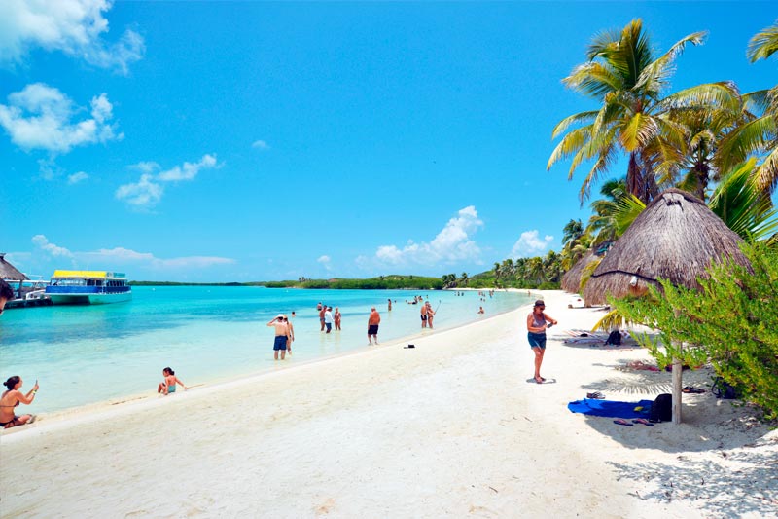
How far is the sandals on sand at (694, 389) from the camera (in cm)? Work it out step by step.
Endpoints: (681, 389), (705, 390)
Real size ≈ 36.5 cm
Size in pixels = √((705 − 681)² + (390 − 389)²) = 24 px
Focal length ≈ 380 px
Depth = focal length × real size / size in pixels = 380 × 36.5 / 24 = 577.9 cm
